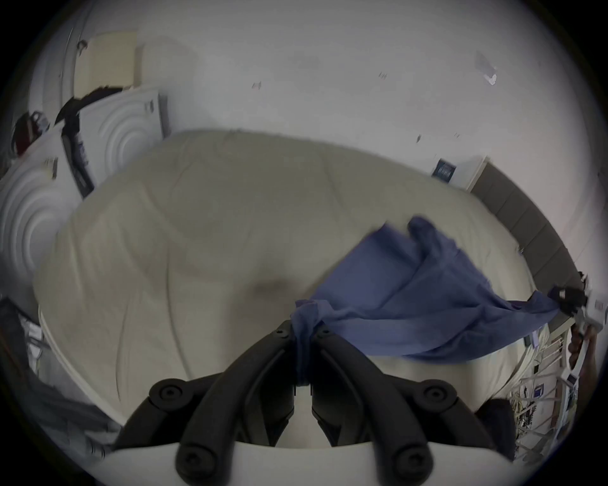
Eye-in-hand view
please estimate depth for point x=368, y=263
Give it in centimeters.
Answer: 30.8 cm
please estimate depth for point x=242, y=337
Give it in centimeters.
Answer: 20.6 cm
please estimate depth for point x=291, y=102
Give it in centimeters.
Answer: 78.0 cm
